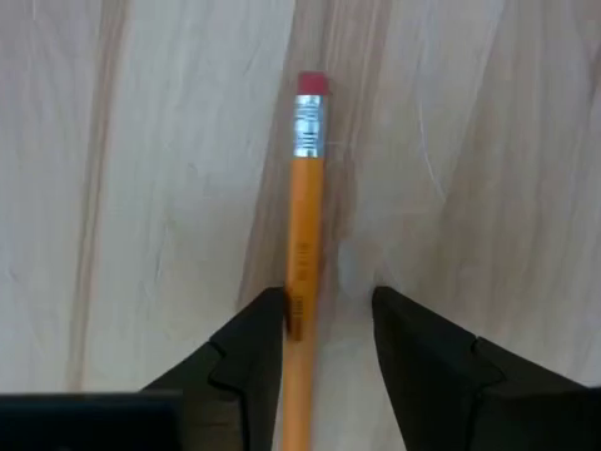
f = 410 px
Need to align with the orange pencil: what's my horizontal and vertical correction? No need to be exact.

1 cm left, 2 cm up

